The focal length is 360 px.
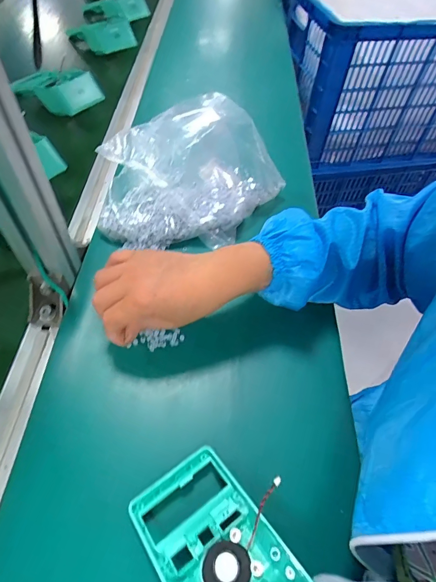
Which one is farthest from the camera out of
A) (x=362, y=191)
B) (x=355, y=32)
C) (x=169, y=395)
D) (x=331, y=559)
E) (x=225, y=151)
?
(x=362, y=191)

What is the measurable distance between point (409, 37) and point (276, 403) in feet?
3.105

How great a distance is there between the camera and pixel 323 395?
0.372m

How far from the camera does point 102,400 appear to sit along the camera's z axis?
345 mm

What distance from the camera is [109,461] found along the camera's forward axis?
321 mm

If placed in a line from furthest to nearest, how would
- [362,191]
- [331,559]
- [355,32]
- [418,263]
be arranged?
[362,191], [355,32], [418,263], [331,559]

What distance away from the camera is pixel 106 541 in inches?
11.28

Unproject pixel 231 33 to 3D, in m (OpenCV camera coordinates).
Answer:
(0.052, -0.964, 1.362)

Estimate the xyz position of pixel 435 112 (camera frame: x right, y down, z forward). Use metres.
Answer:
(0.634, -0.519, 1.059)

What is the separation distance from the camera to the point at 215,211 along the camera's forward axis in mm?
457

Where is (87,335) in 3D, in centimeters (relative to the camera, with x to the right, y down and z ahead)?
(-13.3, 4.5, 37.2)

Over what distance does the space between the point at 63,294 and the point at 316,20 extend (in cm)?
91.8

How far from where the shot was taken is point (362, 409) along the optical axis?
0.373 m

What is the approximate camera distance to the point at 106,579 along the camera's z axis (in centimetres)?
27.3

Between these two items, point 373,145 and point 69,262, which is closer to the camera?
point 69,262

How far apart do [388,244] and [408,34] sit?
78.8 cm

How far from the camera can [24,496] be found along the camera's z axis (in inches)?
11.60

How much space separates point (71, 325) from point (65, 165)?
267 mm

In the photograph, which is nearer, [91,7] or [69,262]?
[69,262]

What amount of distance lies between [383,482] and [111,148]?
0.449 meters

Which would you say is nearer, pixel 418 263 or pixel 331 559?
pixel 331 559

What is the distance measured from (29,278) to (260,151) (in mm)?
316

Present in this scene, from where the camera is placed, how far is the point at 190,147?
1.510ft
